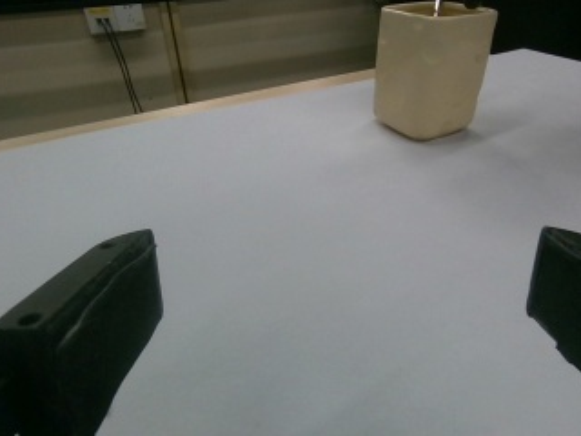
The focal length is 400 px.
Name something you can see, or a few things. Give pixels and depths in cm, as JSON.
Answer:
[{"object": "cup", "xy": [434, 69], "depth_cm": 32.4}]

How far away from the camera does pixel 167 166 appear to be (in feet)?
1.14

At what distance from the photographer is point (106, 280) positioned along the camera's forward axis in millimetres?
73

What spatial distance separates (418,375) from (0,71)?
1.46 meters

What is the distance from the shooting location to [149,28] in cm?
134.3

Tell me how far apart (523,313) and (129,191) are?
0.931 feet

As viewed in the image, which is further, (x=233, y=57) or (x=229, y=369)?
(x=233, y=57)

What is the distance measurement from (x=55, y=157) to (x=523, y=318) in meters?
0.39

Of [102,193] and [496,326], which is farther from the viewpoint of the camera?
[102,193]

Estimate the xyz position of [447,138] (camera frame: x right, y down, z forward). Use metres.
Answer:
(0.151, -0.076, 0.373)

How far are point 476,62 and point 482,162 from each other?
0.288 ft

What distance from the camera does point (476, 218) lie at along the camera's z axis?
27.0 cm

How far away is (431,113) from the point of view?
34.7cm

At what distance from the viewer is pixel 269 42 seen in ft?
5.22

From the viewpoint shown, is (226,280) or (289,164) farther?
(289,164)

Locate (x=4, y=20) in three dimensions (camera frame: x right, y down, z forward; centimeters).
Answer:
(-80.9, -55.9, 114.3)

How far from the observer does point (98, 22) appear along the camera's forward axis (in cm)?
124.3

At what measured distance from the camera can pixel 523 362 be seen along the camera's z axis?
0.18 m
